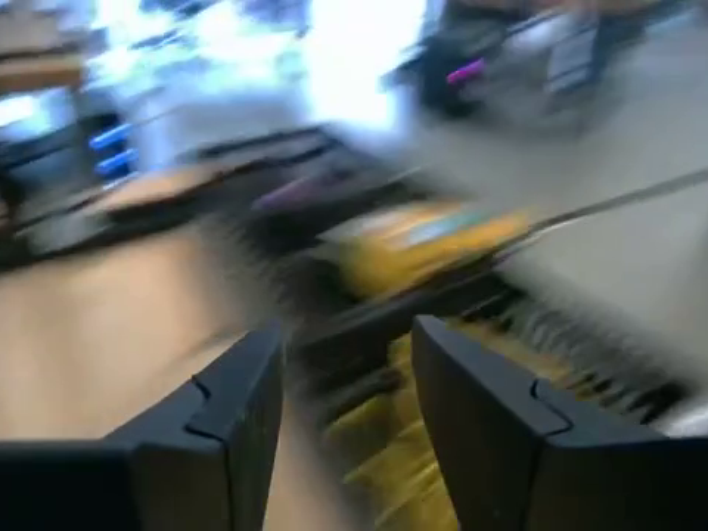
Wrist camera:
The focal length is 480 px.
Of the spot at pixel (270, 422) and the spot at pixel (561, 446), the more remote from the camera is the spot at pixel (270, 422).
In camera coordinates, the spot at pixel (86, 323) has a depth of 18.8 inches.
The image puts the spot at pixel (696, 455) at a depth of 1.6 inches.
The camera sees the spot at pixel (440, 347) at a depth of 3.6 inches.
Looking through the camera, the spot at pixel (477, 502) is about 3.1 inches away.
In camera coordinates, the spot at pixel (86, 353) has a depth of 17.6 inches.
